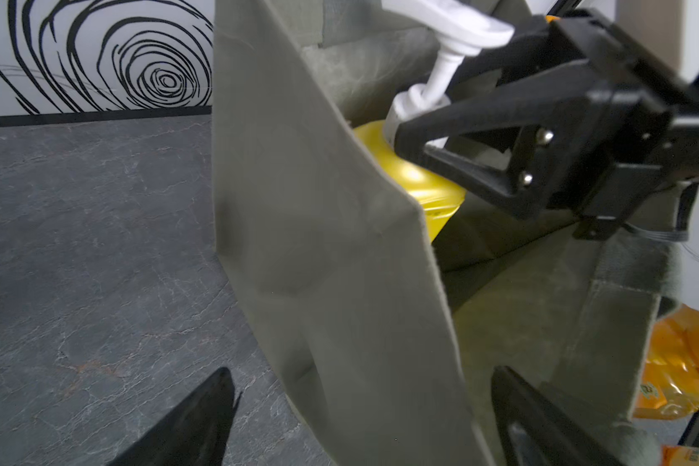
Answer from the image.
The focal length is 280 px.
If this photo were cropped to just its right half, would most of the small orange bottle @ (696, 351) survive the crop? Yes
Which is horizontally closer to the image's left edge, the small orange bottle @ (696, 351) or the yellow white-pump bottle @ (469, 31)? The yellow white-pump bottle
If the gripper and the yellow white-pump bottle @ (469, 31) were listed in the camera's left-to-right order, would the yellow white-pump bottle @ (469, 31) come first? No
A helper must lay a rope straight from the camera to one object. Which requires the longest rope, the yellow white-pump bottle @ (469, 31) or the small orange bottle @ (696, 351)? The small orange bottle
